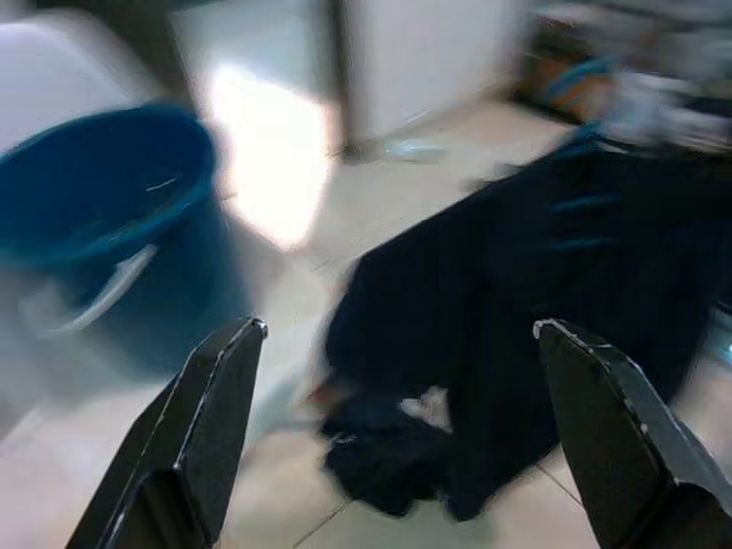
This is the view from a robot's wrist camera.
Is the spot at pixel column 241, row 413 nearer to the camera than the spot at pixel column 503, row 525, or the other way round?
Options: the spot at pixel column 503, row 525 | the spot at pixel column 241, row 413
the spot at pixel column 241, row 413
How much distance lies between the spot at pixel column 343, row 523 and the spot at pixel column 161, row 403, point to point?
Options: 24 inches | 75 inches | 35 inches | 51 inches
35 inches
Let me know the depth of the spot at pixel column 577, row 468.
Options: 4 inches | 2 inches
4 inches
Could you work out the distance between the spot at pixel column 241, row 413 and the spot at pixel column 424, row 448?
Options: 29 inches | 19 inches
29 inches
